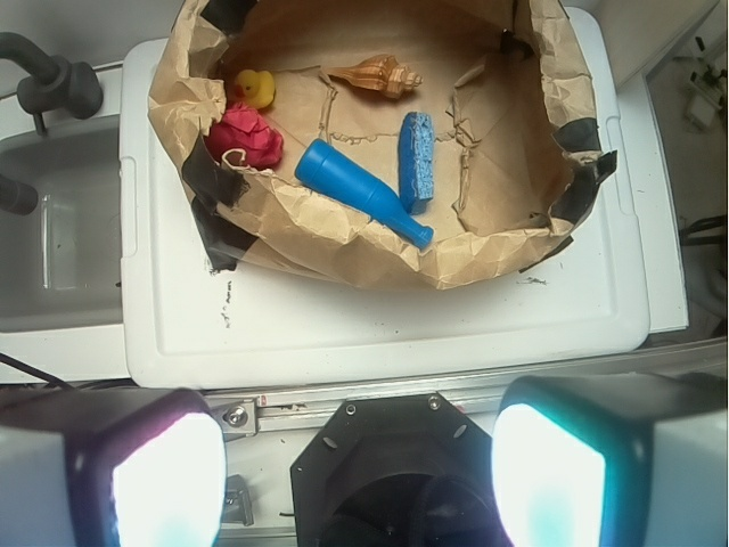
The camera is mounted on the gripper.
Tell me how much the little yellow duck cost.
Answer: I can't tell what the duck cost from a photo.
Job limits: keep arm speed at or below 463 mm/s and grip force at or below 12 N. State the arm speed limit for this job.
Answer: 463 mm/s
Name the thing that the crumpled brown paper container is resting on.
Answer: It is resting on a white plastic surface that looks like a lid or bin.
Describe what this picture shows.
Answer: A crumpled brown paper container holding a toy duck, a seashell, a blue bottle, a blue sponge and a crumpled red item sits on white plastic beside a grey sink, with gripper parts in the foreground.
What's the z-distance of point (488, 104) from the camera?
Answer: 29.3 centimeters
